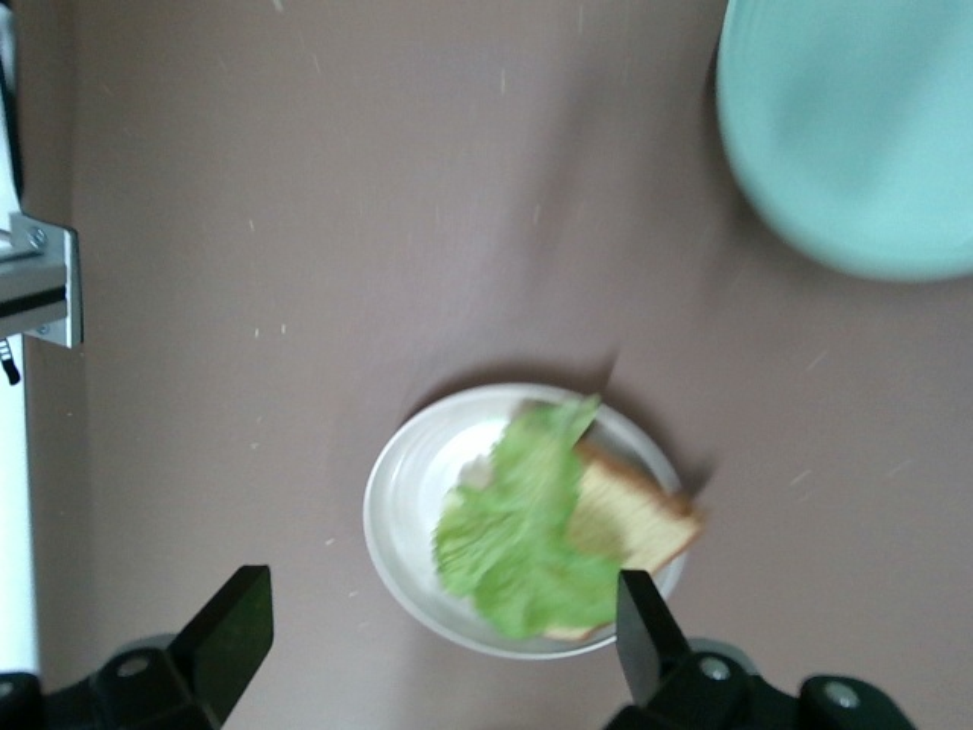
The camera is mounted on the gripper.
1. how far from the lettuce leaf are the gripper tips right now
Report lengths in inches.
8.3 inches
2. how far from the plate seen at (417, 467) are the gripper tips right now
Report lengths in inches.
8.4 inches
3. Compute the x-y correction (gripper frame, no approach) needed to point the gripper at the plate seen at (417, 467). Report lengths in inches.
left: 1.3 inches, down: 1.1 inches
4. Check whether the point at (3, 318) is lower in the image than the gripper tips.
no
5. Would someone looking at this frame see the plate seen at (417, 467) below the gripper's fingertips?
no
